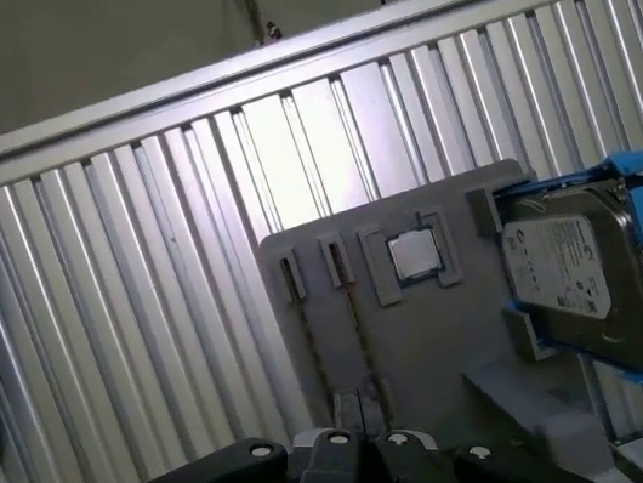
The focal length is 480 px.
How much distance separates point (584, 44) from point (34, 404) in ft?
1.658

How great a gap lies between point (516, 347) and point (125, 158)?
1.071 ft

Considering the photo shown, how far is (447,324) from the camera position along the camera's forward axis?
35.9cm

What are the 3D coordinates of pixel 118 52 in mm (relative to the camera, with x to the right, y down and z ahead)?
(-441, -409, 1047)

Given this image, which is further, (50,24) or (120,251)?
(50,24)

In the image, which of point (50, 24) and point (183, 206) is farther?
point (50, 24)

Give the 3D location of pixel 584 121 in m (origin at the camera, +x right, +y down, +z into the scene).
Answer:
(0.204, -0.093, 0.371)

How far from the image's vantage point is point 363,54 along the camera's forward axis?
1.196 feet

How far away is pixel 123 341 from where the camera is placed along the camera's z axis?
0.361 meters

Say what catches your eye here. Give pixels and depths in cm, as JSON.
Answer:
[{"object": "processor chip", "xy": [417, 256], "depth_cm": 34.7}]

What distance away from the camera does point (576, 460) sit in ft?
0.736

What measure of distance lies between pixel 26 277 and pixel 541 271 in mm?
367

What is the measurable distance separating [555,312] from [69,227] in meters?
0.348

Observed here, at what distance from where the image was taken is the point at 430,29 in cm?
36.6

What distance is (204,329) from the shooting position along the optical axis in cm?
36.3

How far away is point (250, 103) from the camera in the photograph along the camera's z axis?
14.31 inches

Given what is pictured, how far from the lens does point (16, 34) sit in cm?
105.5

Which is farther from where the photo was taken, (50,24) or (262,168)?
(50,24)
